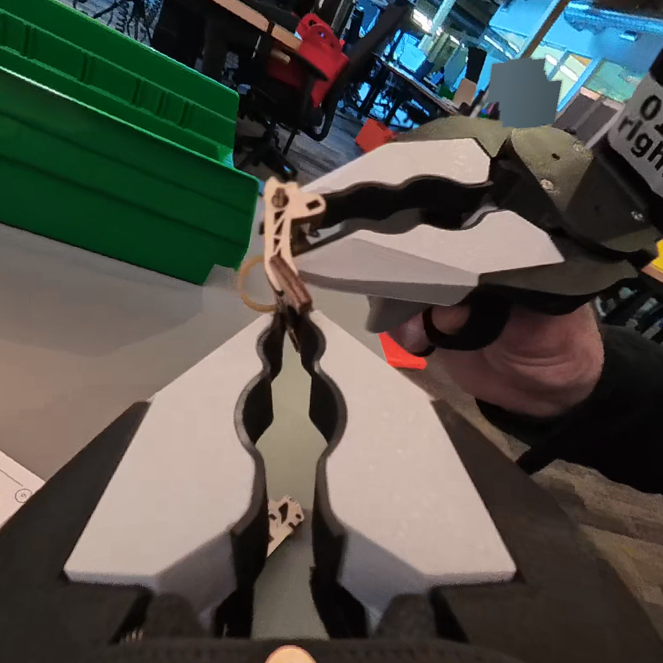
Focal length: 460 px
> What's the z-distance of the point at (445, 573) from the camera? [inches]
approx. 2.5 inches
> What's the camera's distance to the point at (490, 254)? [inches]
approx. 6.3 inches
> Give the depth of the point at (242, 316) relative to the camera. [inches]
approx. 14.3 inches
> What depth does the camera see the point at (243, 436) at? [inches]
approx. 3.3 inches
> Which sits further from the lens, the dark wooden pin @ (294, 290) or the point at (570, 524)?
the dark wooden pin @ (294, 290)
